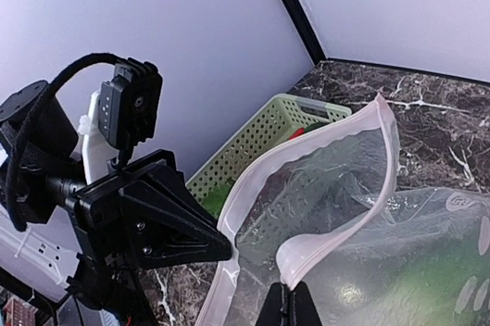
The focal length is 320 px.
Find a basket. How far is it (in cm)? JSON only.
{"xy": [284, 114], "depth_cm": 67.0}
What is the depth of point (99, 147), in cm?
18.4
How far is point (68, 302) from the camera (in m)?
0.57
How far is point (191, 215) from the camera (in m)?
0.18
